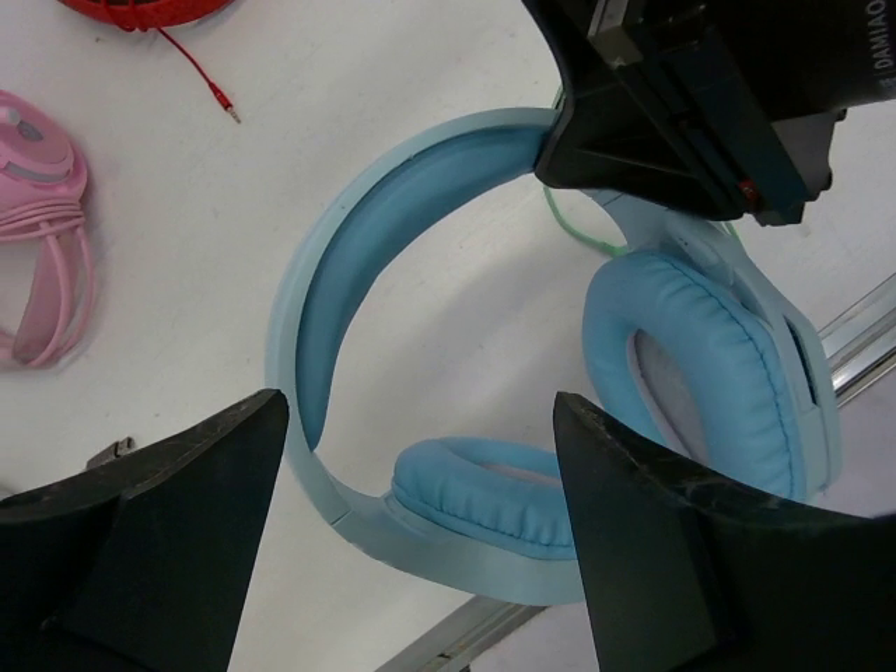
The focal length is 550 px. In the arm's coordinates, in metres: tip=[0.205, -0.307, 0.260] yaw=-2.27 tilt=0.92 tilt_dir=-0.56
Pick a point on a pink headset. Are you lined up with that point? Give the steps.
Pink headset: pixel (42, 164)
Where the gripper would land if lowered straight down: (491, 371)
Error right in the image: about -0.319 m
Error up in the image: about 0.148 m
Image right, in the arm's axes = (cos(yaw), sin(yaw)) = (cos(-2.27), sin(-2.27)) = (-0.644, -0.765)
Image up, in the arm's axes = (-sin(yaw), cos(yaw)) = (0.765, -0.644)
Move = error right * image right + error up * image up = -0.319 * (-0.644, -0.765) + 0.148 * (0.765, -0.644) = (0.319, 0.149) m
Target = tip + move = (0.205, -0.307) + (0.319, 0.149) = (0.524, -0.158) m
Length of the move = sqrt(0.319^2 + 0.149^2) = 0.352 m
Lined up (within 0.02 m)? 0.352 >= 0.02, so no
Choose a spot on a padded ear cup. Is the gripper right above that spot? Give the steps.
Padded ear cup: pixel (455, 482)
Where the gripper would land if lowered straight down: (491, 371)
Error right in the image: about 0.003 m
Error up in the image: about -0.033 m
Image right, in the arm's axes = (cos(yaw), sin(yaw)) = (cos(-2.27), sin(-2.27)) = (-0.644, -0.765)
Image up, in the arm's axes = (-sin(yaw), cos(yaw)) = (0.765, -0.644)
Move = error right * image right + error up * image up = 0.003 * (-0.644, -0.765) + (-0.033) * (0.765, -0.644) = (-0.027, 0.019) m
Target = tip + move = (0.205, -0.307) + (-0.027, 0.019) = (0.178, -0.288) m
Length of the move = sqrt((-0.027)^2 + 0.019^2) = 0.033 m
Lined up (within 0.02 m)? 0.033 >= 0.02, so no
